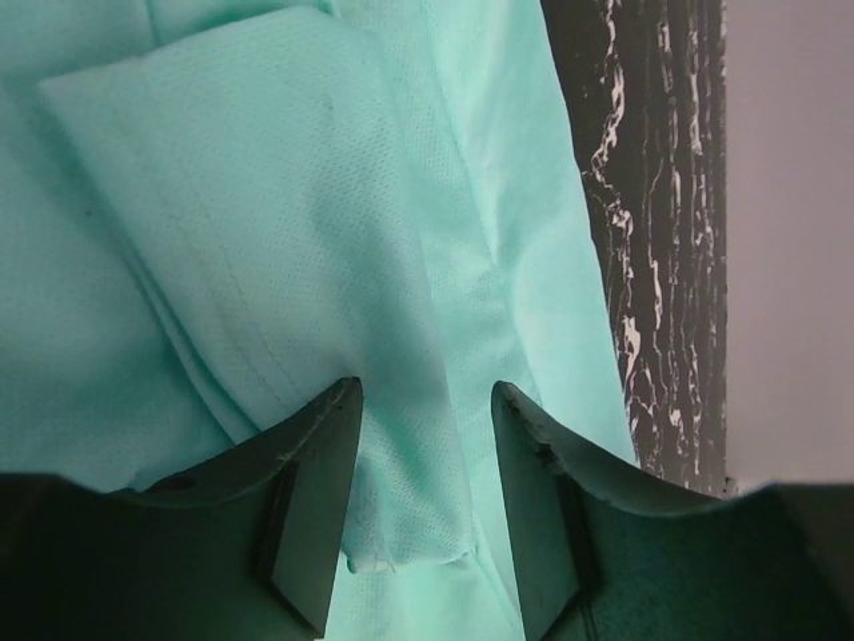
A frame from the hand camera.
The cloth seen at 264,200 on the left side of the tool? Yes.
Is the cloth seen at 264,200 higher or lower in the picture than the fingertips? Higher.
